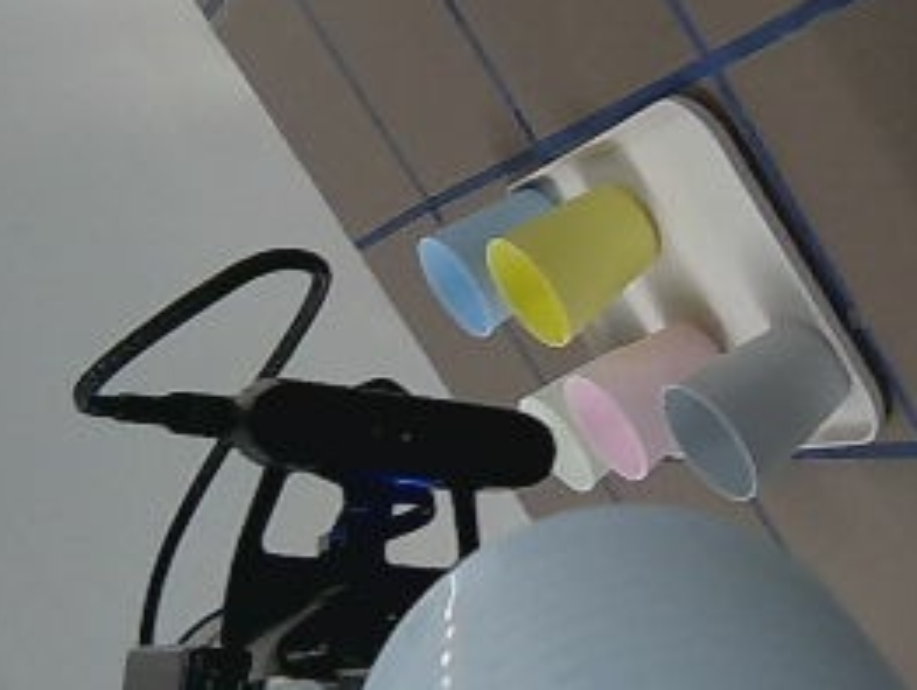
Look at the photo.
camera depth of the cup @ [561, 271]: 95 cm.
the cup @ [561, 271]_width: 7 cm.
